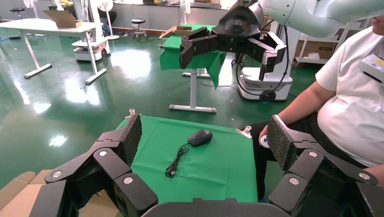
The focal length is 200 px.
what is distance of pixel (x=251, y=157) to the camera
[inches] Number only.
30
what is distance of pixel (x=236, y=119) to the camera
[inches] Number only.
97
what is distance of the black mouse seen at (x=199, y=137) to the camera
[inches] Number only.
32
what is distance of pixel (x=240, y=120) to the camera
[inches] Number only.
96
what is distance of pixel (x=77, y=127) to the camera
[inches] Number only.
88
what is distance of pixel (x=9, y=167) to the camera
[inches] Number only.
68
